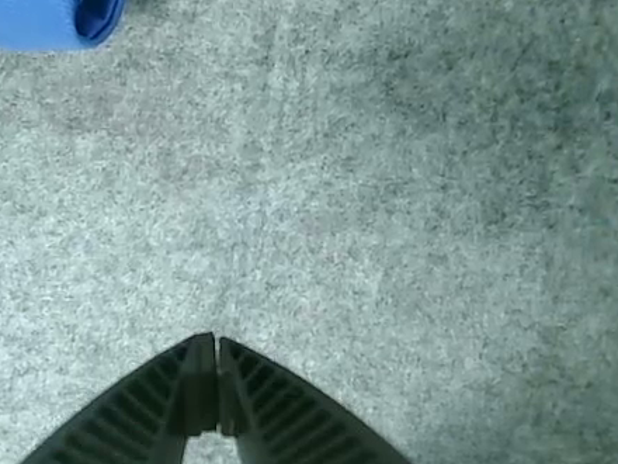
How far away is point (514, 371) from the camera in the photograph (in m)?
0.237

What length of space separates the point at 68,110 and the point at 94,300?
70 mm

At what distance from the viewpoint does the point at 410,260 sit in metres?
0.228

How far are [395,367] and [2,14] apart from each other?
17.2cm

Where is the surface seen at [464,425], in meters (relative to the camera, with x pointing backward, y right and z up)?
(-0.240, 0.057, -0.072)

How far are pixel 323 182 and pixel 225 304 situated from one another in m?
0.057

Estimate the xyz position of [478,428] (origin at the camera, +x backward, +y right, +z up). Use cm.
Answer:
(-24.0, 6.2, -7.3)

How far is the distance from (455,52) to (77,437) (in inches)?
6.76

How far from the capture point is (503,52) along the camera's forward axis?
0.216 metres

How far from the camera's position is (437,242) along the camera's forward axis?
227 mm

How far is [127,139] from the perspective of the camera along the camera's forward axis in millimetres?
220

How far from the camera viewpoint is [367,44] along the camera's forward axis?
0.705ft

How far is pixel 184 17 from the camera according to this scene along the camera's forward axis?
21.2cm

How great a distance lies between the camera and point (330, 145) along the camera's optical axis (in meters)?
0.221

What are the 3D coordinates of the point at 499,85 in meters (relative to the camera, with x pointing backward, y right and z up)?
(-0.218, 0.063, 0.049)

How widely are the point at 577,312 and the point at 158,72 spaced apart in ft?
0.557

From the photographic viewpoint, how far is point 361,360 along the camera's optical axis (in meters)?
0.234

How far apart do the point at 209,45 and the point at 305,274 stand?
0.283 feet
